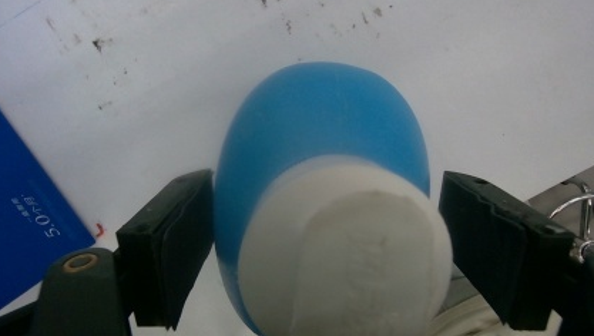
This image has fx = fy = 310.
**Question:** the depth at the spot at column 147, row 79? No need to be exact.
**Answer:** approx. 0.21 metres

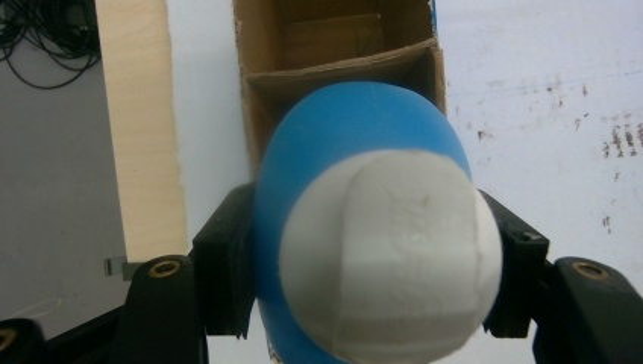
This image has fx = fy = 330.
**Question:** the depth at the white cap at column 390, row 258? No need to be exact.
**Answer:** approx. 0.06 metres

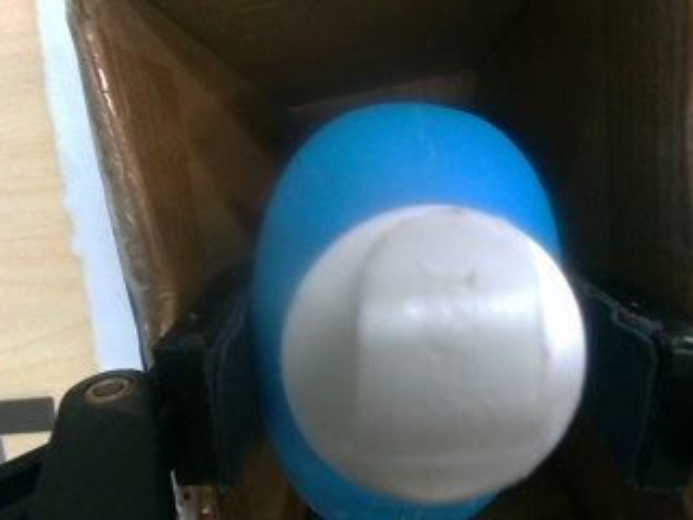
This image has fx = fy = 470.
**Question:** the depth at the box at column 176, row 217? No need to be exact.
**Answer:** approx. 0.10 metres

